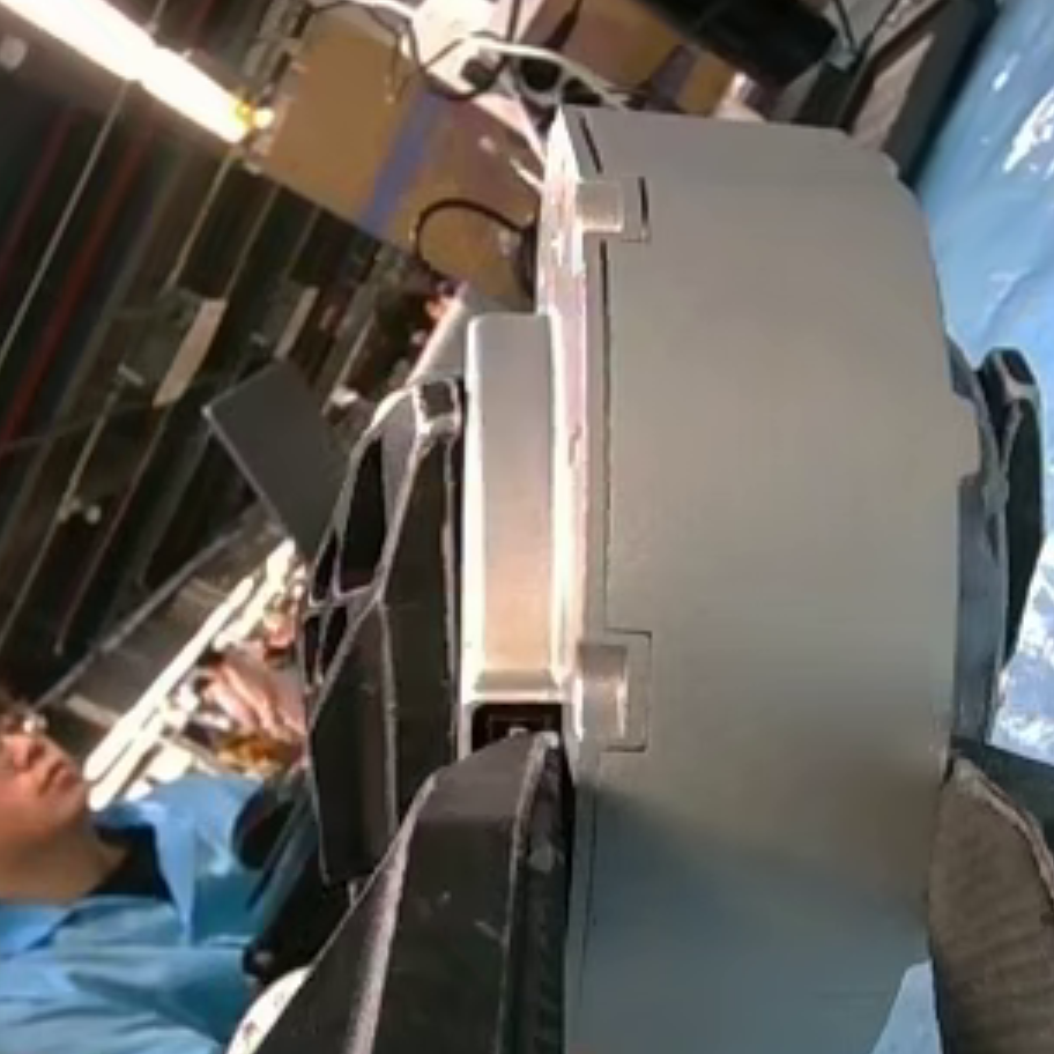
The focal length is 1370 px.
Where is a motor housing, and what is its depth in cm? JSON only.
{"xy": [757, 546], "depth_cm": 8.9}
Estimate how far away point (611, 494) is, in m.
0.090
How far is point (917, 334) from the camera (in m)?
0.095
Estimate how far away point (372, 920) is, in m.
0.074
